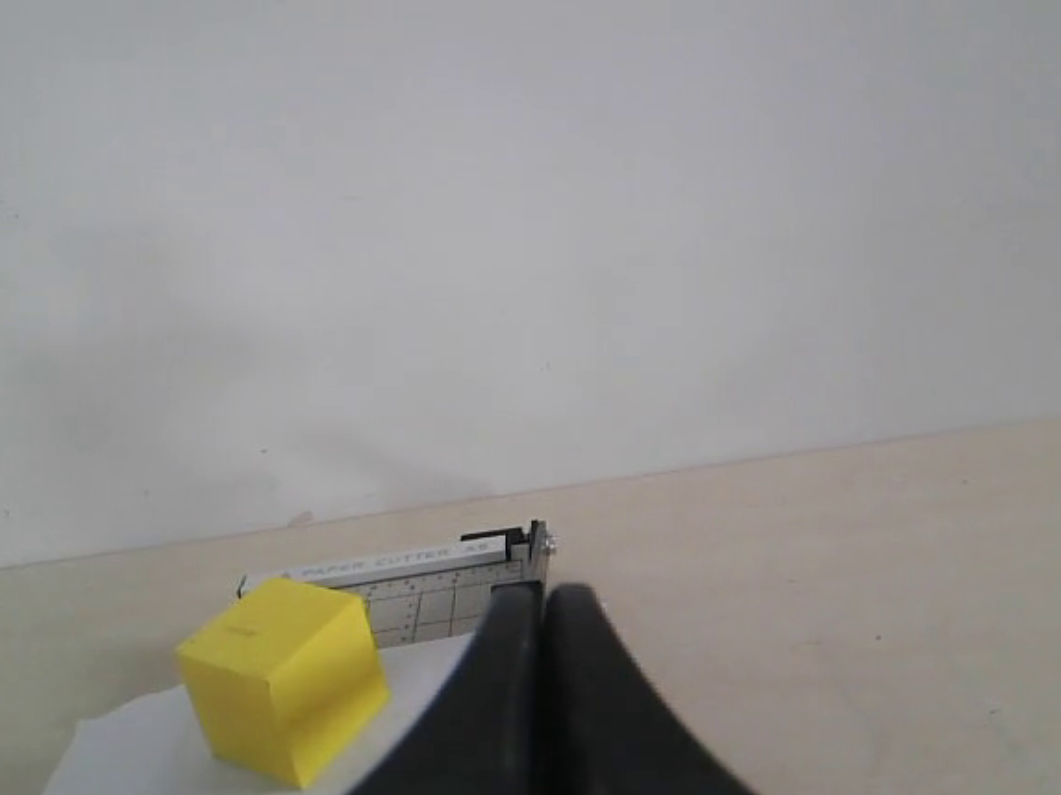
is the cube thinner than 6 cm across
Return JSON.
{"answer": false}
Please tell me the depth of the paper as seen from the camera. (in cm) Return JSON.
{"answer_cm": 43.8}
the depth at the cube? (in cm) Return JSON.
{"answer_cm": 39.2}
